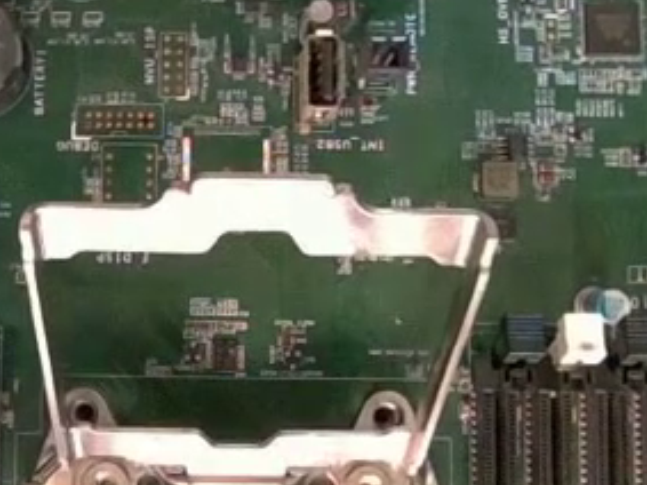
1. what is distance of the point at 243,412 to the camera
[a] 16.5 cm
[b] 10.9 cm
[a] 16.5 cm
2. What distance separates the point at 10,355 from the point at 389,81?
[a] 8.8 cm
[b] 40.2 cm
[c] 4.1 cm
[d] 18.8 cm
[a] 8.8 cm
3. The point at 10,355 closer than 7 cm to the lens?
[a] No
[b] Yes
[a] No
4. Using depth, how far is the point at 339,51 from the point at 177,319?
[a] 9.2 cm
[b] 5.6 cm
[c] 15.1 cm
[b] 5.6 cm
5. Measure how far the point at 339,65 and the point at 371,417 are from each other.
[a] 10.1 cm
[b] 6.4 cm
[b] 6.4 cm
6. What's the depth of the point at 389,81 in this frame?
[a] 17.5 cm
[b] 57.3 cm
[c] 31.7 cm
[a] 17.5 cm
7. Give me the range from the camera to the point at 371,417.
[a] 6.8 cm
[b] 26.4 cm
[c] 16.8 cm
[d] 10.7 cm
[c] 16.8 cm
